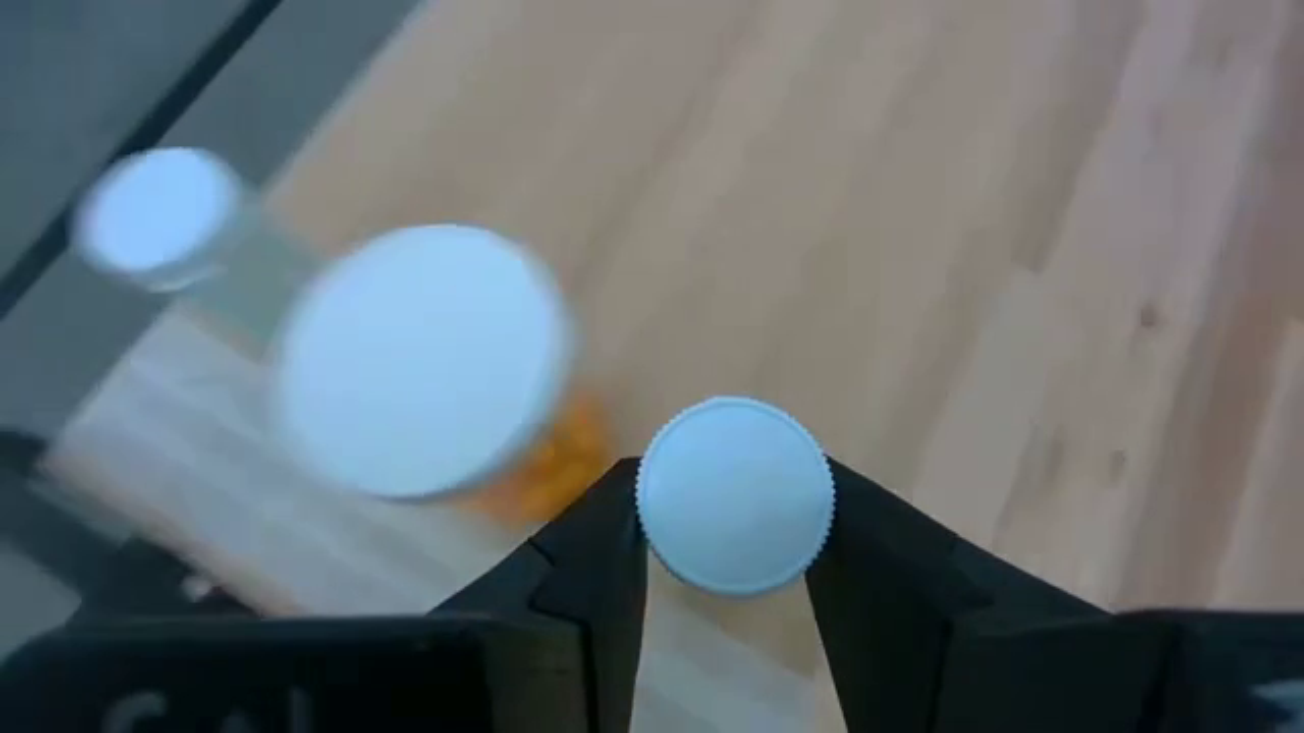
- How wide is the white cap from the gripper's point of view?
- about 26 mm
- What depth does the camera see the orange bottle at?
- about 96 mm
